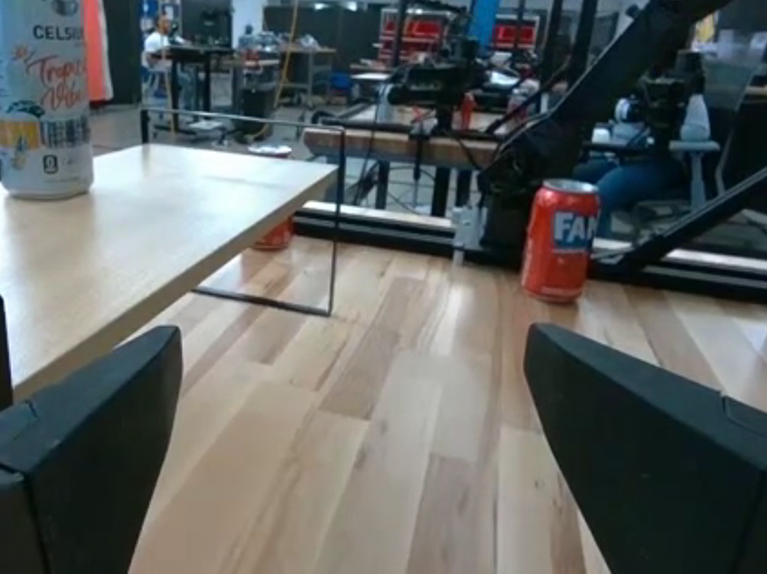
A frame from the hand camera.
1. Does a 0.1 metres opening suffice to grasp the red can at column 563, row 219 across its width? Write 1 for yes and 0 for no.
1
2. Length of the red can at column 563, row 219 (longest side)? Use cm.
13.0 centimetres.
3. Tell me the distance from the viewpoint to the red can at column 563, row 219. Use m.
0.612 metres.
